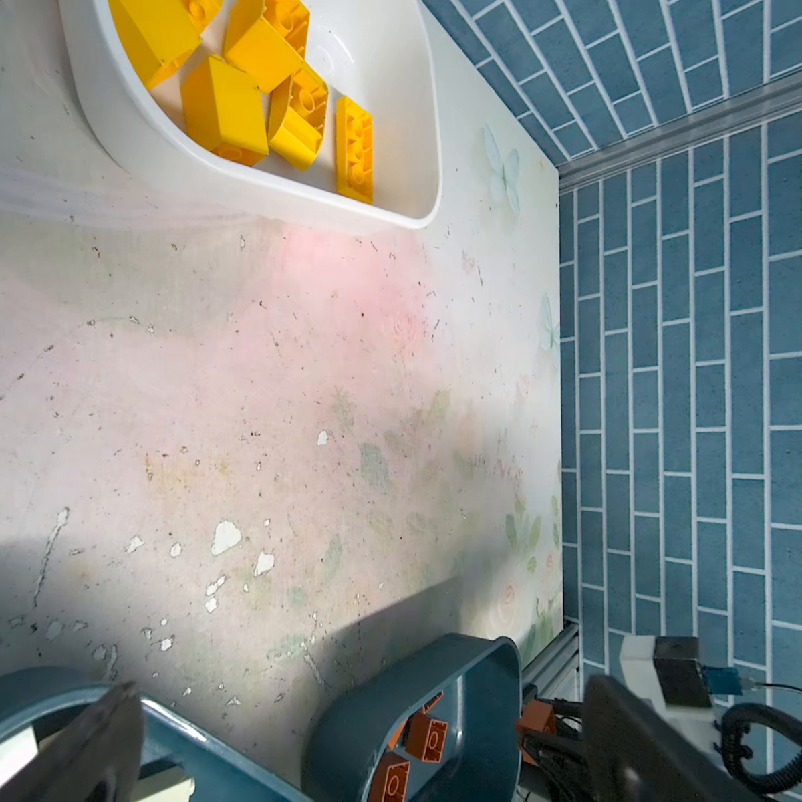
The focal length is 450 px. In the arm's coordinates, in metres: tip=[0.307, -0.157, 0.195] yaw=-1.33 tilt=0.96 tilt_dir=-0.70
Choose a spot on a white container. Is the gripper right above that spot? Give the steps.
White container: at (367, 37)
Spot straight below the gripper: (62, 565)
Error right in the image ≈ 0.182 m
Error up in the image ≈ 0.346 m
Image right, in the arm's axes = (cos(yaw), sin(yaw)) = (cos(-1.33), sin(-1.33)) = (0.238, -0.971)
Image up, in the arm's axes = (-sin(yaw), cos(yaw)) = (0.971, 0.238)
Move = error right × image right + error up × image up = 0.182 × (0.238, -0.971) + 0.346 × (0.971, 0.238) = (0.379, -0.094) m
New position = tip + move = (0.307, -0.157) + (0.379, -0.094) = (0.686, -0.251) m
Length of the move = √(0.379² + (-0.094)²) = 0.390 m
Lined up (within 0.02 m)? 0.390 ≥ 0.02, so no
